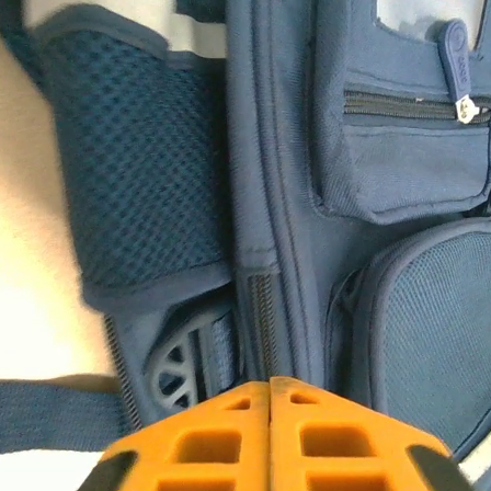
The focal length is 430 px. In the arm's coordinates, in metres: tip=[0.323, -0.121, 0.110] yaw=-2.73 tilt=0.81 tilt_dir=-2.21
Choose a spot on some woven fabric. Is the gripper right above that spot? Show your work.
Woven fabric: at (140, 121)
Spot straight below the gripper: (175, 351)
Offset right in the picture: about -0.014 m
Offset up in the picture: about 0.062 m
Picture right, in the arm's axes = (cos(yaw), sin(yaw)) = (cos(-2.73), sin(-2.73)) = (-0.916, -0.400)
Picture up, in the arm's axes = (-sin(yaw), cos(yaw)) = (0.400, -0.916)
Move = offset right * picture right + offset up * picture up = -0.014 * (-0.916, -0.400) + 0.062 * (0.400, -0.916) = (0.038, -0.051) m
Target = tip + move = (0.323, -0.121) + (0.038, -0.051) = (0.361, -0.172) m
Distance to move = sqrt(0.038^2 + (-0.051)^2) = 0.064 m
Lined up (within 0.02 m)? 0.064 >= 0.02, so no
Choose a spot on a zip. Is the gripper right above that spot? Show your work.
Zip: at (360, 102)
Spot straight below the gripper: (175, 351)
Offset right in the picture: about 0.052 m
Offset up in the picture: about 0.074 m
Picture right, in the arm's axes = (cos(yaw), sin(yaw)) = (cos(-2.73), sin(-2.73)) = (-0.916, -0.400)
Picture up, in the arm's axes = (-sin(yaw), cos(yaw)) = (0.400, -0.916)
Move = offset right * picture right + offset up * picture up = 0.052 * (-0.916, -0.400) + 0.074 * (0.400, -0.916) = (-0.018, -0.089) m
Target = tip + move = (0.323, -0.121) + (-0.018, -0.089) = (0.305, -0.210) m
Distance to move = sqrt((-0.018)^2 + (-0.089)^2) = 0.091 m
Lined up (within 0.02 m)? 0.091 >= 0.02, so no
